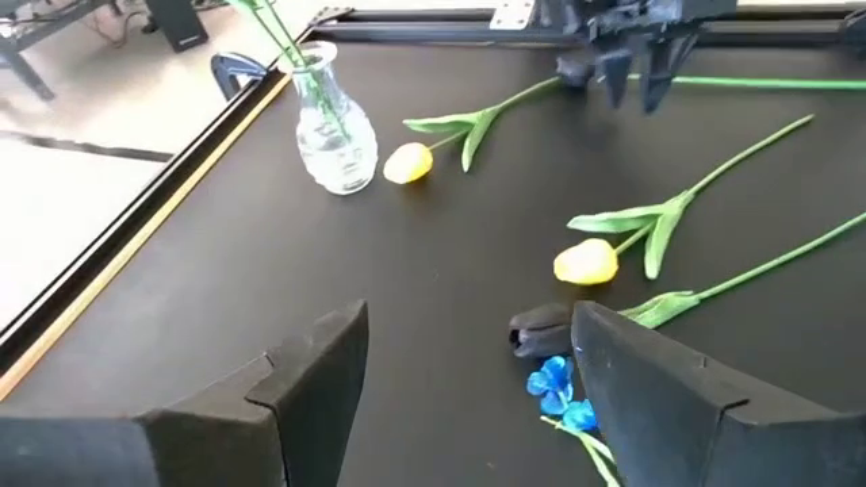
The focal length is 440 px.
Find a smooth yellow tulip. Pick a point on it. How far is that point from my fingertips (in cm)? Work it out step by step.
Where the fingertips would meet: pixel (476, 324), depth ≈ 11.0 cm
Smooth yellow tulip: pixel (587, 263), depth ≈ 31.4 cm
Forward = object depth - fingertip depth = 31.4 - 11.0 = 20.4 cm
Right of the fingertips ≈ 9.9 cm
Down from the fingertips ≈ -0.8 cm
Total distance = √(forward² + right² + down²) = √(20.4² + 9.9² + (-0.8)²) = 22.7 cm
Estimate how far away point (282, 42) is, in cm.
34.4
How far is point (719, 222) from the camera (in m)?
0.355
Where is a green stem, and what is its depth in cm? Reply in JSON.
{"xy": [807, 248], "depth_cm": 32.5}
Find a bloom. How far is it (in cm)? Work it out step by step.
Pixel: (548, 383)
Edges: (550, 359), (550, 413)
Size in pixels = 413 - 359 = 54 px
True size ≈ 3.3 cm
Depth = focal length · true size / size in pixels = 440 · 3.3 / 54 = 26.9 cm
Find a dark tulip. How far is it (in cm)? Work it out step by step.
Pixel: (539, 326)
Edges: (539, 307), (539, 357)
Size in pixels = 357 - 307 = 50 px
True size ≈ 3.2 cm
Depth = focal length · true size / size in pixels = 440 · 3.2 / 50 = 28.2 cm
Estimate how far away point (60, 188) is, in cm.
207.7
